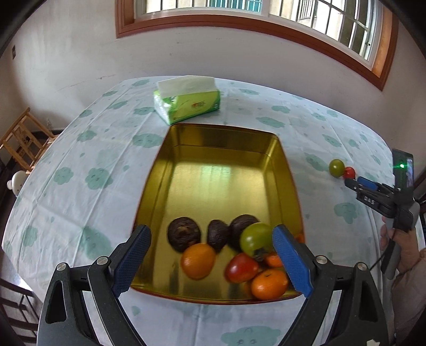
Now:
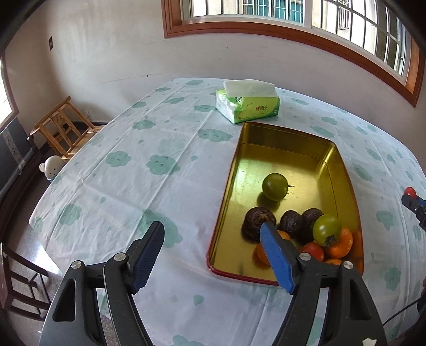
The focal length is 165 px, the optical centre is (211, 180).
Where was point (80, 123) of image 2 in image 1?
[41, 134]
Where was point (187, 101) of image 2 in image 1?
[129, 105]
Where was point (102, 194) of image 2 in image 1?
[52, 213]
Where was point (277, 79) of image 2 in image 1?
[232, 71]
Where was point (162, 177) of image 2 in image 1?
[97, 191]
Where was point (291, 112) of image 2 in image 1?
[237, 105]
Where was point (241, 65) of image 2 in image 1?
[192, 59]
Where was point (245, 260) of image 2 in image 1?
[174, 273]
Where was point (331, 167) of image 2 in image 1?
[275, 162]
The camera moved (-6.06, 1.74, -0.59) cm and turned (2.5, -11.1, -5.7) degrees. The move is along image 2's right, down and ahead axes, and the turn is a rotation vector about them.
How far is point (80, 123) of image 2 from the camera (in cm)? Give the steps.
In image 1: (41, 134)
Lens distortion: too large to triangulate
Depth ≈ 132.2 cm
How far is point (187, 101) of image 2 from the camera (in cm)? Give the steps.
In image 1: (129, 105)
Lens distortion: too large to triangulate
Depth ≈ 43.5 cm
